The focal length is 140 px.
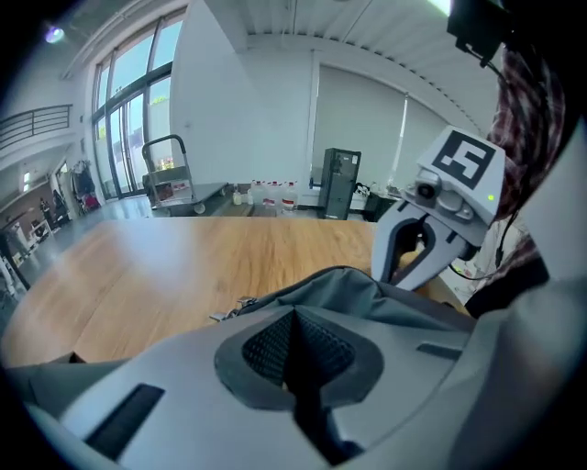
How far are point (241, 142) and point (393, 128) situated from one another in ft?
8.952

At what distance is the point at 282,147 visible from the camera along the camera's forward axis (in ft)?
6.386

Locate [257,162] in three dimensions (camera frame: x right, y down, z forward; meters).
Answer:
(-0.565, -1.210, 2.045)

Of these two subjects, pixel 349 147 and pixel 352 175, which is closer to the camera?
pixel 352 175

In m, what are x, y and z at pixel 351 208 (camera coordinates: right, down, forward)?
(1.153, -0.558, 2.528)

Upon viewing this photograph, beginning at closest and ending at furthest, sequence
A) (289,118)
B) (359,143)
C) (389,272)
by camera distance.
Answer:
(389,272), (289,118), (359,143)

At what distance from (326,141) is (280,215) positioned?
4.780ft

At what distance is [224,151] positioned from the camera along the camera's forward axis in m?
1.899

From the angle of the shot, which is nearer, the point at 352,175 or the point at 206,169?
the point at 352,175

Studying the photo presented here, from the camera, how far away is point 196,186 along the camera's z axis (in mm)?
1888

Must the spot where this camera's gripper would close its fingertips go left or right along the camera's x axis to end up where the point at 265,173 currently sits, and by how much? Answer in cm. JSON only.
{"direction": "left", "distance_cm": 45.0}

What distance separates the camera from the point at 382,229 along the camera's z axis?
0.456 ft

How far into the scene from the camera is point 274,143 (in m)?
1.908

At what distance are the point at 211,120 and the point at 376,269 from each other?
2.739 metres

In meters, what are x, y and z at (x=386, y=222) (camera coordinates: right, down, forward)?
(0.107, -0.017, 0.139)

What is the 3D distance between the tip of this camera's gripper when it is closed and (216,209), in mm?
1793

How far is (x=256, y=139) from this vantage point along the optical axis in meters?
1.847

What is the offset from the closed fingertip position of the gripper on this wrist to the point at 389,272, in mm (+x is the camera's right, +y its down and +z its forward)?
(88, -19, 8)

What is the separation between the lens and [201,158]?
1.897 m

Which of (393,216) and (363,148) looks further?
(363,148)

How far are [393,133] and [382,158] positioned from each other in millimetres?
546

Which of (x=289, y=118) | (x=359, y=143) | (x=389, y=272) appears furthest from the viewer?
(x=359, y=143)

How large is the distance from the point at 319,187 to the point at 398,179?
69.01 inches

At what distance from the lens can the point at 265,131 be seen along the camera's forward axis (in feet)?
5.894

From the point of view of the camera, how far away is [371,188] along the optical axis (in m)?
2.386

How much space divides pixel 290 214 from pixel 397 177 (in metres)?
2.371
